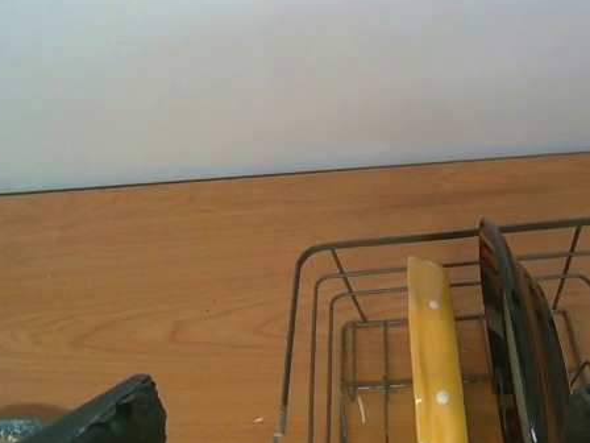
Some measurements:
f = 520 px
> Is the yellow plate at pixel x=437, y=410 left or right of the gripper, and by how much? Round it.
It's 4 cm to the right.
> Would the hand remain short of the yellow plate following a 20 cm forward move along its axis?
no
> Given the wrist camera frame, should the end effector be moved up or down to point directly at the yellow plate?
Shift down.
